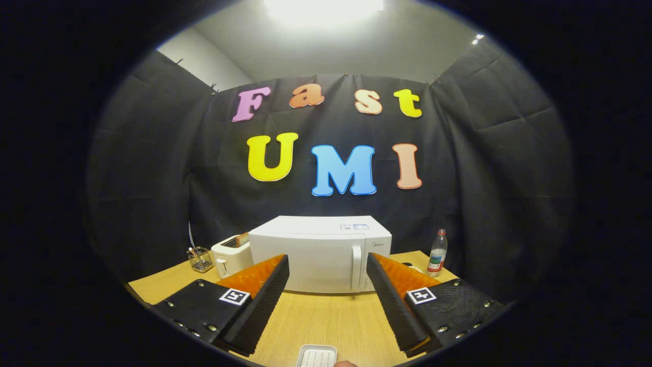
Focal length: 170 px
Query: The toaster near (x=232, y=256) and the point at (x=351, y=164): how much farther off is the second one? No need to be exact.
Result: 45cm.
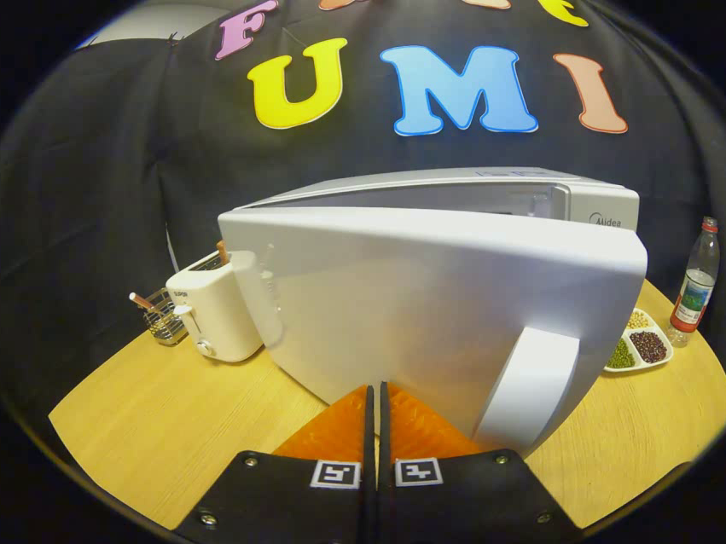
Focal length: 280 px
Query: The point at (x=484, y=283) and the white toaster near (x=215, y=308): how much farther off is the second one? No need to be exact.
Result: 25cm.
